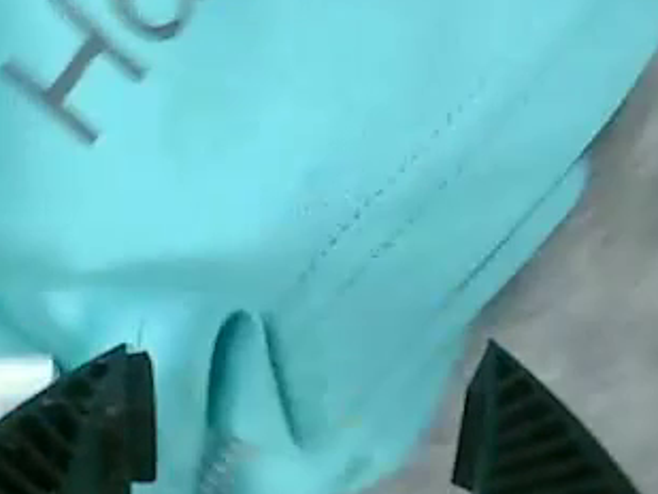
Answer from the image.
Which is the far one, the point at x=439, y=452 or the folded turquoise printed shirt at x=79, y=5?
Probably the point at x=439, y=452.
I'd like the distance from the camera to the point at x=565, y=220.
The point at x=565, y=220 sits about 18.8 centimetres away.
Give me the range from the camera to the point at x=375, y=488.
Maybe 20.3 centimetres.
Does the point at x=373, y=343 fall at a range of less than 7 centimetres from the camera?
No
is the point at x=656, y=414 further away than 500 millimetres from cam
No
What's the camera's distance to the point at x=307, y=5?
Approximately 16.2 centimetres.
